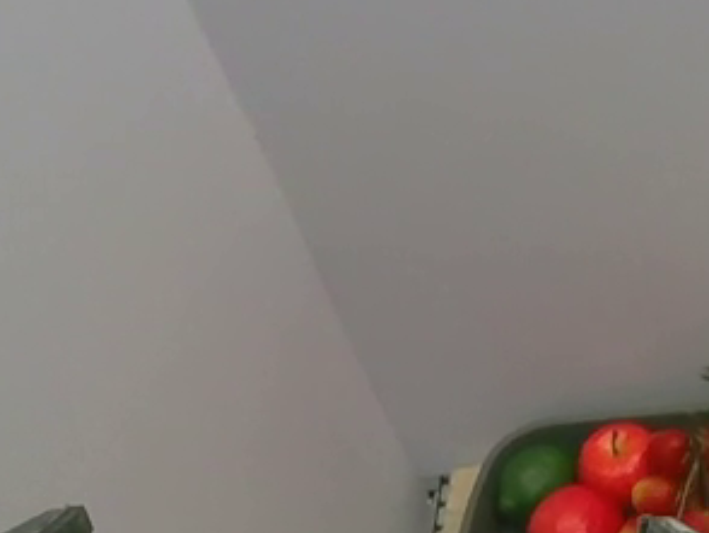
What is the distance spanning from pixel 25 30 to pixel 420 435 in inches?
21.01

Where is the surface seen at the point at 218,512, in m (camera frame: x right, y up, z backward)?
(-0.086, -0.156, -0.589)

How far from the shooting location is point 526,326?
2.635ft

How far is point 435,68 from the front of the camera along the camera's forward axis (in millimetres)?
685

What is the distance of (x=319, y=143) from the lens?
738mm

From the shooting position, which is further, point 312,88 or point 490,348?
point 490,348

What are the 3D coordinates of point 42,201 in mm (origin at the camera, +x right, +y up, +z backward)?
(-161, 33, -504)

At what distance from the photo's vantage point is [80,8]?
57.5 centimetres

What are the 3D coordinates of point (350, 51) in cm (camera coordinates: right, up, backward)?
(-0.1, 15.1, -69.1)

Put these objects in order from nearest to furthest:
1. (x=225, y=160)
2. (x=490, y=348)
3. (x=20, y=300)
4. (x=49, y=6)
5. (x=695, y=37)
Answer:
(x=20, y=300) → (x=49, y=6) → (x=695, y=37) → (x=225, y=160) → (x=490, y=348)

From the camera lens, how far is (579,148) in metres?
0.698

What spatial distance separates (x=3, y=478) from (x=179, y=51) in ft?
1.124

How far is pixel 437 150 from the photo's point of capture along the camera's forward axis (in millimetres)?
722

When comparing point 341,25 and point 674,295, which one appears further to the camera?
point 674,295

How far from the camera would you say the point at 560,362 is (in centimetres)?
81.7

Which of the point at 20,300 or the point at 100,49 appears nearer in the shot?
the point at 20,300

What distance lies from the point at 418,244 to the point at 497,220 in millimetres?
70

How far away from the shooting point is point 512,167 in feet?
2.357

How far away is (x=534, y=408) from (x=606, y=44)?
0.348 metres

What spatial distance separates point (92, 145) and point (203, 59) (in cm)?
17.1

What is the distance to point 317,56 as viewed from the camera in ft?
2.287

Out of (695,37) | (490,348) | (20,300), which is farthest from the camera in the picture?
(490,348)

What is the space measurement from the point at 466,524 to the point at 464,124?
1.081 ft
